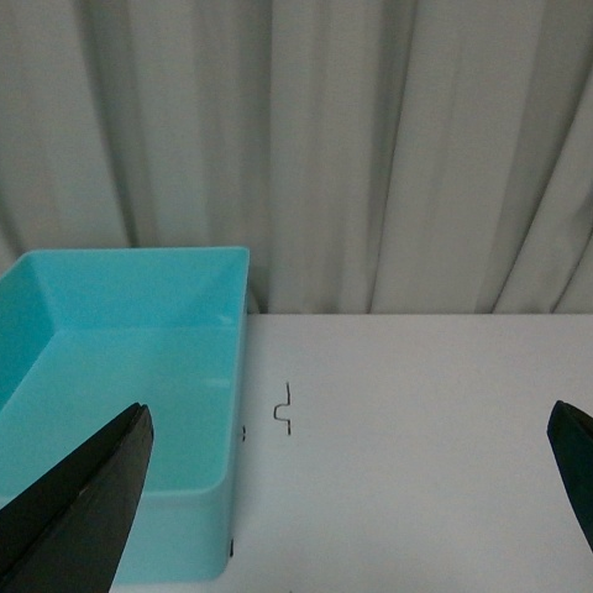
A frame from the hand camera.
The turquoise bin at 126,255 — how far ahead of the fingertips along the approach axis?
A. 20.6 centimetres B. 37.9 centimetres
B
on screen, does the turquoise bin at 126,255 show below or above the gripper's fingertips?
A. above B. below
A
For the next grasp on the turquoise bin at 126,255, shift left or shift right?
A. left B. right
A
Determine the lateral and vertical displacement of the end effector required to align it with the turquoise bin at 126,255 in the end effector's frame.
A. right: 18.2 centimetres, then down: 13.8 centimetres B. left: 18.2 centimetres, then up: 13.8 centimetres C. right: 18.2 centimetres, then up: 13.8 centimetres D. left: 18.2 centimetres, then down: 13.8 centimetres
D
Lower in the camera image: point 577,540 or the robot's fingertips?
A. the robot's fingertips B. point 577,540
B
